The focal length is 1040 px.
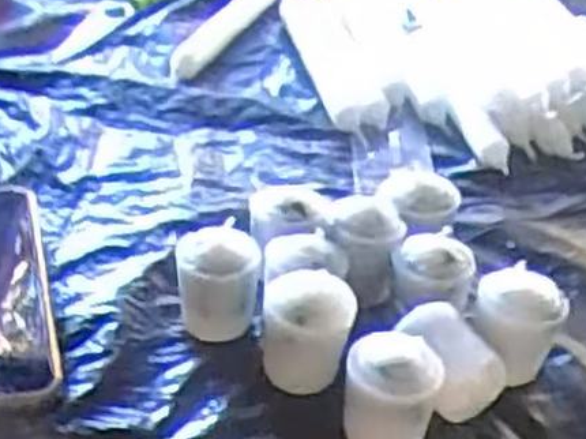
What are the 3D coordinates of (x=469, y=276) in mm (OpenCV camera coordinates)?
(80, 26, 477)

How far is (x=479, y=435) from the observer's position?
1.455ft

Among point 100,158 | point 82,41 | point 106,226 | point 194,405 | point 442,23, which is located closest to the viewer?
point 194,405

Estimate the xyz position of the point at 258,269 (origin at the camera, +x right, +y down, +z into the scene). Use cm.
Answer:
(-1.6, 2.2, 46.7)

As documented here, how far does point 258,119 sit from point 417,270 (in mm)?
206

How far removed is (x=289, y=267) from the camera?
470mm

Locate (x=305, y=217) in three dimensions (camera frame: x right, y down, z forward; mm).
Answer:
(6, -1, 495)

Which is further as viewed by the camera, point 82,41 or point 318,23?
point 318,23

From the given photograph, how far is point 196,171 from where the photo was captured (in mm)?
587

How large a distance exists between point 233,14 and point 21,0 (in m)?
0.148

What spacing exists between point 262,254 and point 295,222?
0.030 meters

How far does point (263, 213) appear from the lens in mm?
496

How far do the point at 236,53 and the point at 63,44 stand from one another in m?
0.114

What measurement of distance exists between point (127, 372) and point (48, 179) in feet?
0.494

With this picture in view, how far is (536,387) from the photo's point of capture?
472 millimetres

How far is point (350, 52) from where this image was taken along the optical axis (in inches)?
31.20

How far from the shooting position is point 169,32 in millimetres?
720

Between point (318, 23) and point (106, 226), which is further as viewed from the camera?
point (318, 23)

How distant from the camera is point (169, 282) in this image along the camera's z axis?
495 millimetres

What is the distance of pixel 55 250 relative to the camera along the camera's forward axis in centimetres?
51.3

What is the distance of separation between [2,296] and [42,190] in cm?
9.2

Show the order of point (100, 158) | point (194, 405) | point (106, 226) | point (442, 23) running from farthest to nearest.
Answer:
point (442, 23), point (100, 158), point (106, 226), point (194, 405)
